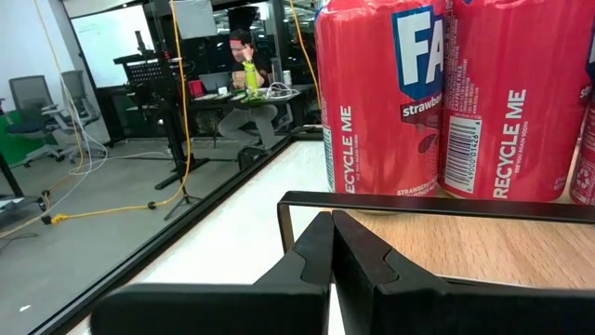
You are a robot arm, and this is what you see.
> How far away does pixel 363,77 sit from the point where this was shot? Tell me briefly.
Somewhere near 0.14 meters.
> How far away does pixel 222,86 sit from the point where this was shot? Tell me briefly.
Somewhere near 2.61 meters.
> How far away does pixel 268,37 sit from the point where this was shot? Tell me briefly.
Somewhere near 3.34 meters.
